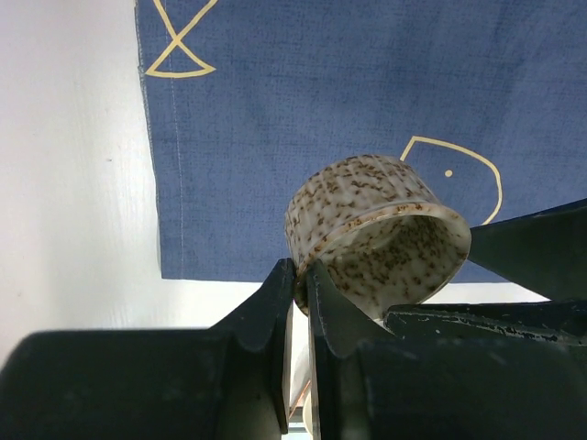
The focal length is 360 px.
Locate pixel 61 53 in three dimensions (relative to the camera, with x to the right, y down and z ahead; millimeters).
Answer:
(-170, -120, 254)

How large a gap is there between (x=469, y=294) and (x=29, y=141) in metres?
0.442

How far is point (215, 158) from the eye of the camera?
298 mm

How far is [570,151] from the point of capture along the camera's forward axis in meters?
0.329

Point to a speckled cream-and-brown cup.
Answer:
[375,230]

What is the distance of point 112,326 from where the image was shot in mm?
365

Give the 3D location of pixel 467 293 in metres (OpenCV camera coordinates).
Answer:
(0.187, 0.081, 0.394)

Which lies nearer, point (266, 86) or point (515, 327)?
point (515, 327)

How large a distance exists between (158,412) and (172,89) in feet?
0.922

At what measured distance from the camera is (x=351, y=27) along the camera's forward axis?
26.5 cm

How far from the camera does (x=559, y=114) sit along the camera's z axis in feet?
1.022

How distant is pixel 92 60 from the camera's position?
10.16 inches

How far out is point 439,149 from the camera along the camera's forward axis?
31.4cm

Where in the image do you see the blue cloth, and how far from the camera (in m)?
[321,82], 0.281 m

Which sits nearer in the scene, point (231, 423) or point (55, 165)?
point (231, 423)

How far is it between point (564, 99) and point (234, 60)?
28.1 centimetres

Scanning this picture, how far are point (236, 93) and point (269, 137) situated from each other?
43 millimetres

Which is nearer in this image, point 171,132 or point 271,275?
point 271,275

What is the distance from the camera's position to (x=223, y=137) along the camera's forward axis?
29.2cm
